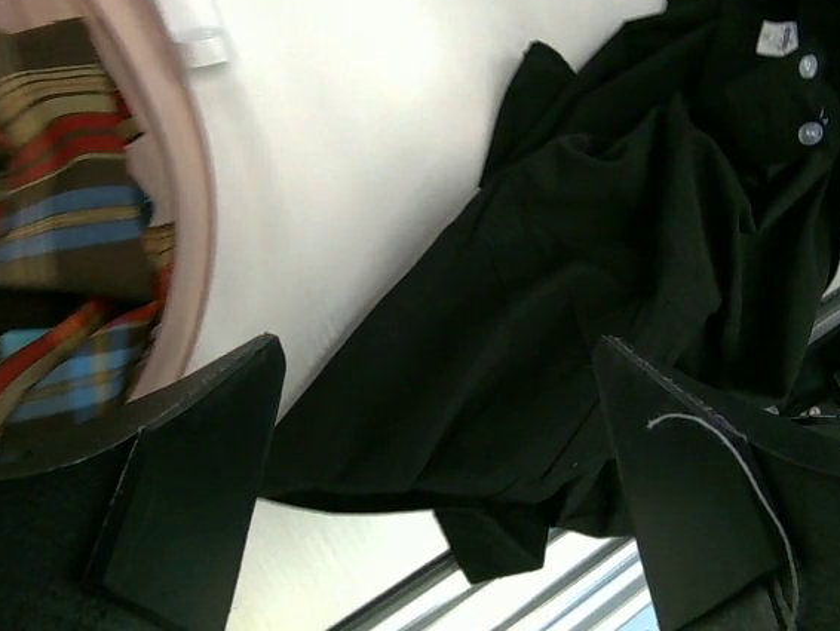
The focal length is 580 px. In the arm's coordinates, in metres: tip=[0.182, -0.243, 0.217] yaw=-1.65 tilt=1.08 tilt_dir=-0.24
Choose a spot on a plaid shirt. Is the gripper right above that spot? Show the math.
Plaid shirt: at (58, 207)
Where the gripper would land: (355, 373)
Error right in the picture ≈ -0.126 m
Error up in the picture ≈ 0.060 m
Picture right, in the arm's axes = (cos(yaw), sin(yaw)) = (cos(-1.65), sin(-1.65)) = (-0.079, -0.997)
Picture up, in the arm's axes = (-sin(yaw), cos(yaw)) = (0.997, -0.079)
Move = error right × picture right + error up × picture up = -0.126 × (-0.079, -0.997) + 0.060 × (0.997, -0.079) = (0.070, 0.121) m
Target = tip + move = (0.182, -0.243) + (0.070, 0.121) = (0.252, -0.122) m
Distance to move = √(0.070² + 0.121²) = 0.140 m
Lined up (within 0.02 m)? 0.140 ≥ 0.02, so no
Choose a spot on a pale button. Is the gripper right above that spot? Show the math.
Pale button: at (811, 132)
Where the gripper would land: (355, 373)
Error right in the picture ≈ 0.224 m
Error up in the picture ≈ 0.128 m
Picture right, in the arm's axes = (cos(yaw), sin(yaw)) = (cos(-1.65), sin(-1.65)) = (-0.079, -0.997)
Picture up, in the arm's axes = (-sin(yaw), cos(yaw)) = (0.997, -0.079)
Move = error right × picture right + error up × picture up = 0.224 × (-0.079, -0.997) + 0.128 × (0.997, -0.079) = (0.110, -0.233) m
Target = tip + move = (0.182, -0.243) + (0.110, -0.233) = (0.292, -0.476) m
Distance to move = √(0.110² + (-0.233)²) = 0.258 m
Lined up (within 0.02 m)? 0.258 ≥ 0.02, so no
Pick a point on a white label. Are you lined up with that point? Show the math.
White label: at (778, 40)
Where the gripper would land: (355, 373)
Error right in the picture ≈ 0.280 m
Error up in the picture ≈ 0.233 m
Picture right, in the arm's axes = (cos(yaw), sin(yaw)) = (cos(-1.65), sin(-1.65)) = (-0.079, -0.997)
Picture up, in the arm's axes = (-sin(yaw), cos(yaw)) = (0.997, -0.079)
Move = error right × picture right + error up × picture up = 0.280 × (-0.079, -0.997) + 0.233 × (0.997, -0.079) = (0.210, -0.298) m
Target = tip + move = (0.182, -0.243) + (0.210, -0.298) = (0.392, -0.541) m
Distance to move = √(0.210² + (-0.298)²) = 0.365 m
Lined up (within 0.02 m)? 0.365 ≥ 0.02, so no
